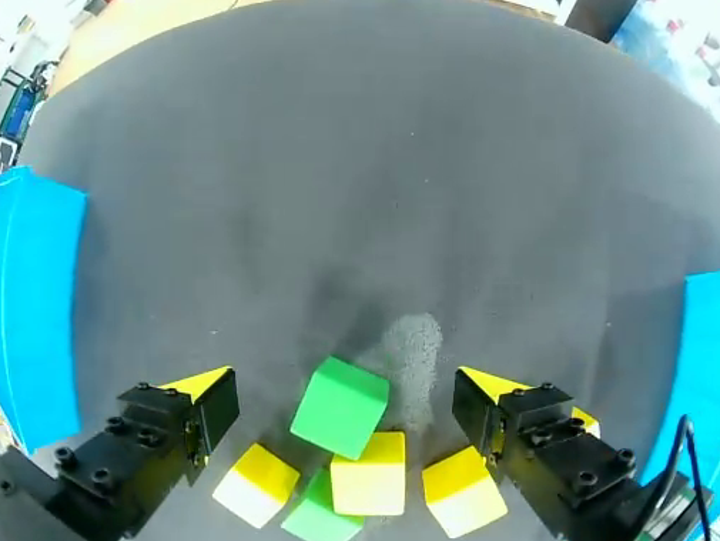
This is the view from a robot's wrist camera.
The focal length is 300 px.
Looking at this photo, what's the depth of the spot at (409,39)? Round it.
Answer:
~14 cm.
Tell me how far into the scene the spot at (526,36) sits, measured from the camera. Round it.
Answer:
~13 cm.
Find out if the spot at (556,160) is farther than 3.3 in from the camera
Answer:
Yes.
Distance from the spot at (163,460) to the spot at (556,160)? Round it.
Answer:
~19 cm.
